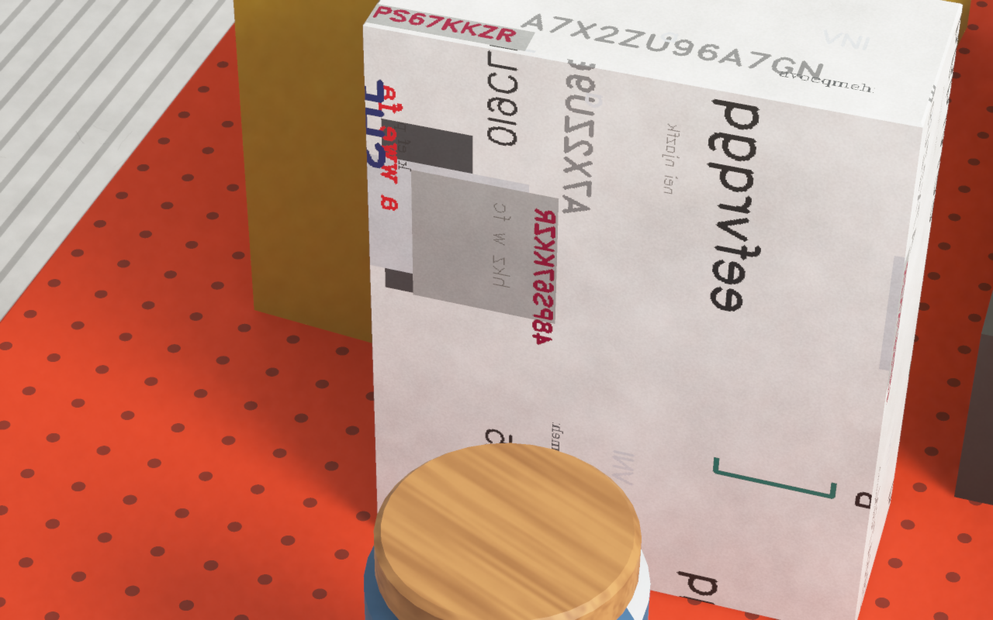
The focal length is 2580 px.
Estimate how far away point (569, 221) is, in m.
0.78
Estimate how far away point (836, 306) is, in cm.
77.0
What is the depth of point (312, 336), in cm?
97.1
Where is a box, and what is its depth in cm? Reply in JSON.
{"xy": [663, 263], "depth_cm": 78.0}
